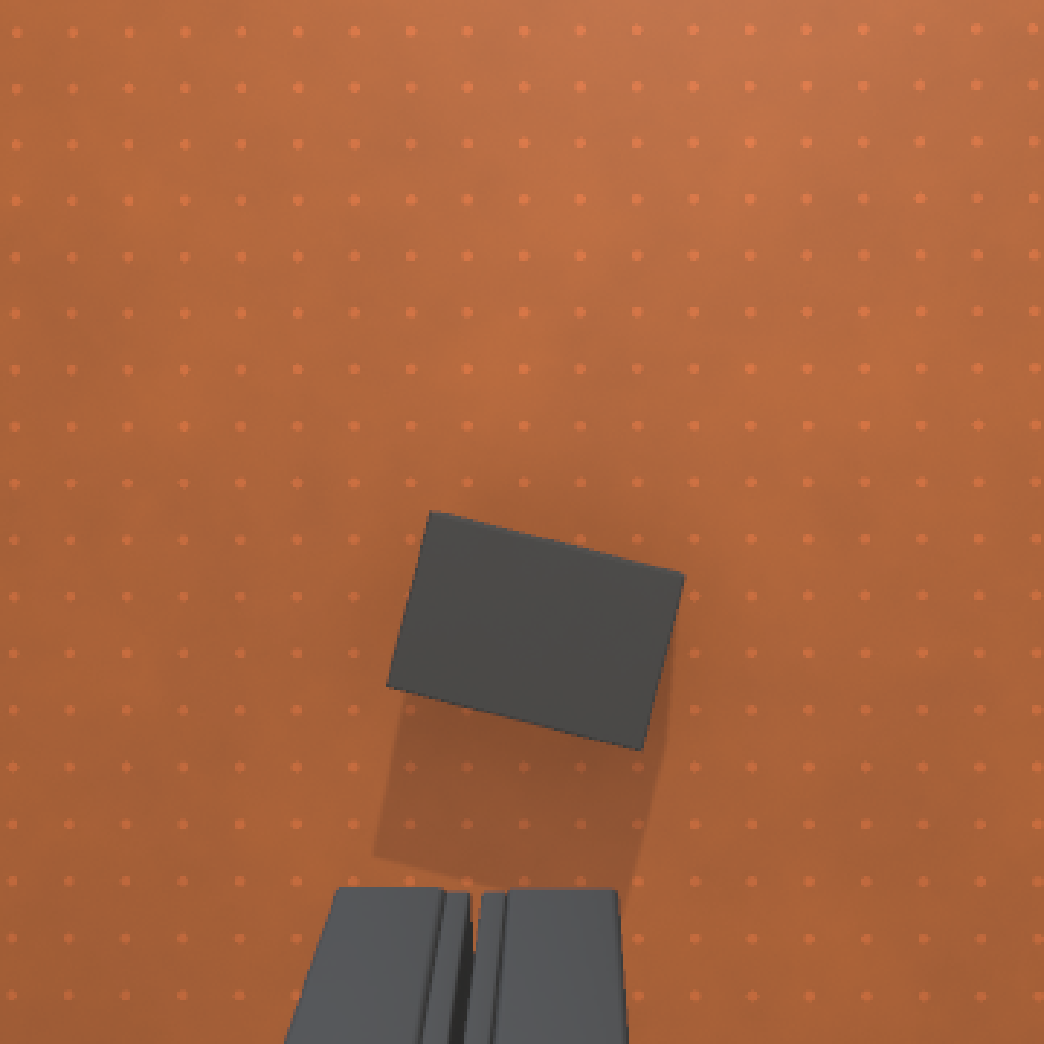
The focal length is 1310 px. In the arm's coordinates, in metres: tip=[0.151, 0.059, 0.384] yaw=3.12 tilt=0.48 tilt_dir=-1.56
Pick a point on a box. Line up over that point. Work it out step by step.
Box: at (535, 630)
Spot straight below the gripper: (587, 655)
Error right in the picture: about -0.016 m
Error up in the picture: about 0.008 m
Picture right, in the arm's axes = (cos(yaw), sin(yaw)) = (cos(3.12), sin(3.12)) = (-1.000, 0.022)
Picture up, in the arm's axes = (-sin(yaw), cos(yaw)) = (-0.022, -1.000)
Move = error right * picture right + error up * picture up = -0.016 * (-1.000, 0.022) + 0.008 * (-0.022, -1.000) = (0.016, -0.008) m
New position = tip + move = (0.151, 0.059) + (0.016, -0.008) = (0.167, 0.051) m
Length of the move = sqrt(0.016^2 + (-0.008)^2) = 0.018 m
Lined up before the move (within 0.02 m)? 0.018 < 0.02, so yes
